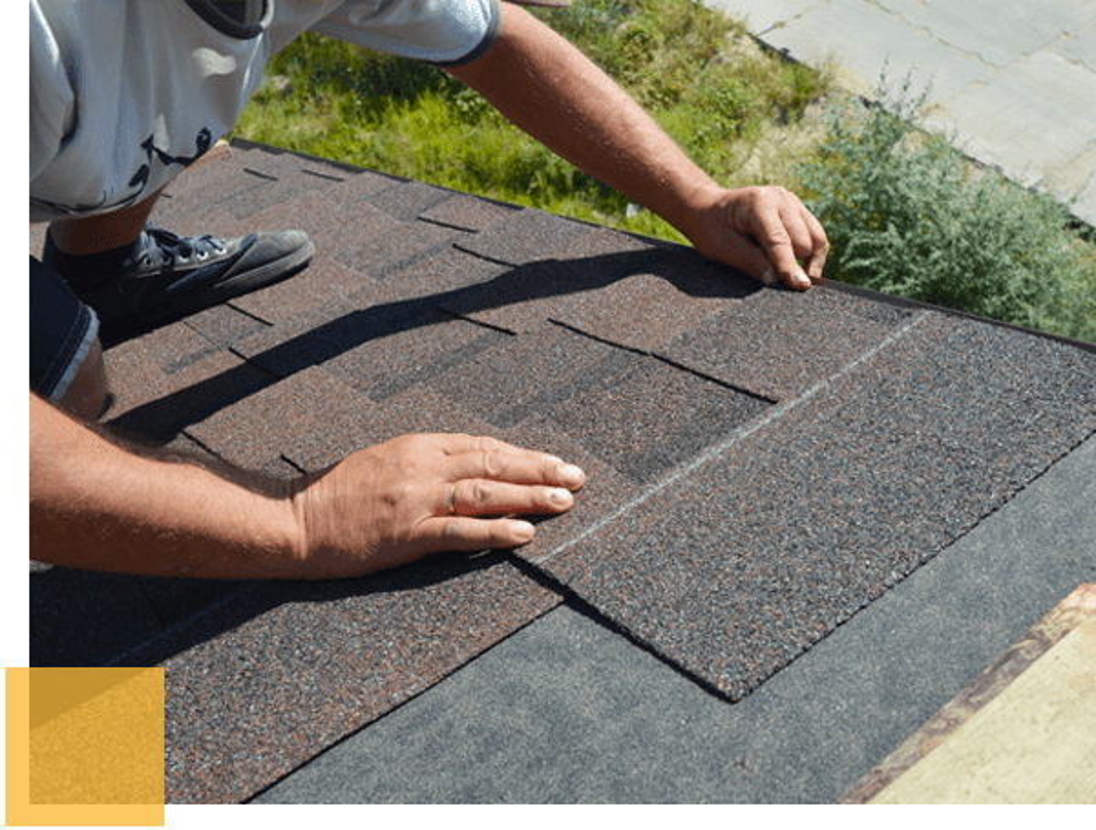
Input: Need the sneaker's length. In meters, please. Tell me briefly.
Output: Judging from the image, the sneaker is about 0.26 meters long.
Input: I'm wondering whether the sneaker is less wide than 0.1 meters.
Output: yes
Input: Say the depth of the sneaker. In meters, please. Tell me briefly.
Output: In this image, the depth of the sneaker is roughly 1.43 meters.
